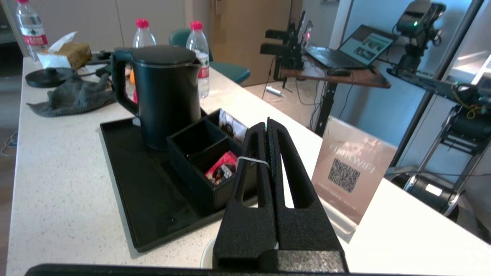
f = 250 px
Q: Splitting the photo down the middle, which half would be safe to throw away if the QR sign is needed, right or left?
A: Left
Q: Using clock directions with 12 straight ahead, is the matte black kettle nearer 3 o'clock or 9 o'clock for someone behind the camera facing the same way?
A: 9 o'clock
Q: Turned upside down by a half turn, would the image show the matte black kettle in its left half?
A: No
Q: If the picture were reflected across its vertical centre line, is the QR sign then to the right or left of the small white tag located at (432, 189)?
A: Right
Q: In a smallest-to-largest lineup, would putting the matte black kettle after the QR sign be a mistake?
A: No
Q: To get the QR sign sharp after focusing on the small white tag located at (432, 189), would the focus have to move closer in?
A: Yes
